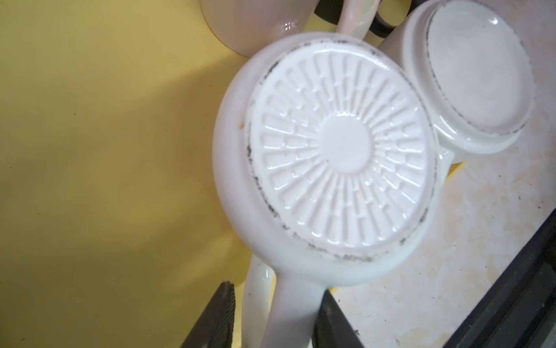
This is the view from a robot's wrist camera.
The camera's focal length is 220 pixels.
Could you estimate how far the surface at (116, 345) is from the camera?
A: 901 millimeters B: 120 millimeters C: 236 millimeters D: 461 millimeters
B: 120 millimeters
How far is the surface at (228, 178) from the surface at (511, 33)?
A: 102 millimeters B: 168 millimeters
B: 168 millimeters
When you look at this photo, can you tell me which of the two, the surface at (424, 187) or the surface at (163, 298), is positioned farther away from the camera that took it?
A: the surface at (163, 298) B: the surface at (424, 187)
A: the surface at (163, 298)
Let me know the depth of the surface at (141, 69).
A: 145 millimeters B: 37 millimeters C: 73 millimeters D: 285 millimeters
A: 145 millimeters
